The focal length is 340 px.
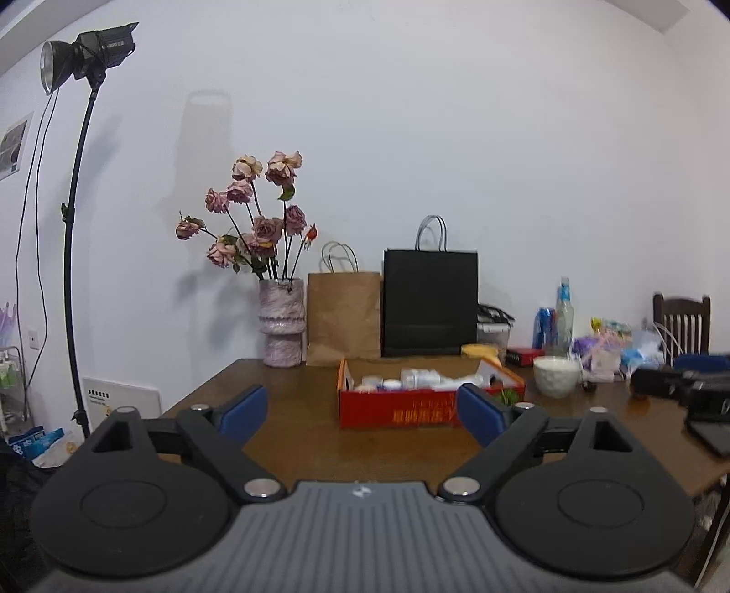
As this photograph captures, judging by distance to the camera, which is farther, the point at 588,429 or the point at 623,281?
the point at 623,281

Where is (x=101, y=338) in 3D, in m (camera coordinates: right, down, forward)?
(-1.007, 0.133, 1.025)

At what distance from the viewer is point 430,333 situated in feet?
2.965

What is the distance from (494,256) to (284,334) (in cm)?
67.0

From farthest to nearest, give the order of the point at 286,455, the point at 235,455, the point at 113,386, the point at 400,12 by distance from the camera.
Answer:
the point at 113,386 → the point at 400,12 → the point at 286,455 → the point at 235,455

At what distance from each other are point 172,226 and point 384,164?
72.1cm

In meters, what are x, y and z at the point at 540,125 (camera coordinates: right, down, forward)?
(0.625, -0.626, 0.961)

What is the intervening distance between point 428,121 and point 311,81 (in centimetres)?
41.3

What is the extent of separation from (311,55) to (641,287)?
1494 millimetres

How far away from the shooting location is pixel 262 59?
0.944 m

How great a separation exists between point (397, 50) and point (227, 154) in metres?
0.687

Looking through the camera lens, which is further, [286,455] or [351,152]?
[351,152]

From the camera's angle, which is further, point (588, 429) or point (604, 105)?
point (604, 105)

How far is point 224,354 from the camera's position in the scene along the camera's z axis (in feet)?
3.378

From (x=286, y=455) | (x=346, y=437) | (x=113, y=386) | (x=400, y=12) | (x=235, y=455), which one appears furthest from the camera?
(x=113, y=386)

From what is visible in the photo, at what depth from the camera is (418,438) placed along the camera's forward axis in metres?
0.505

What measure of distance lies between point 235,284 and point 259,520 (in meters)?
1.040

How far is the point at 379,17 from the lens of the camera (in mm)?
928

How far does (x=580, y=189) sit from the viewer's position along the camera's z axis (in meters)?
0.978

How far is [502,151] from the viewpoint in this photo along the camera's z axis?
3.189 feet

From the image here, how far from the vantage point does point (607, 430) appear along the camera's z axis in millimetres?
75

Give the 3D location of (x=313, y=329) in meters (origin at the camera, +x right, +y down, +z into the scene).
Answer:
(-0.143, 0.073, 0.969)

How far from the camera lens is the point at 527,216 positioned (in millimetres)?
989
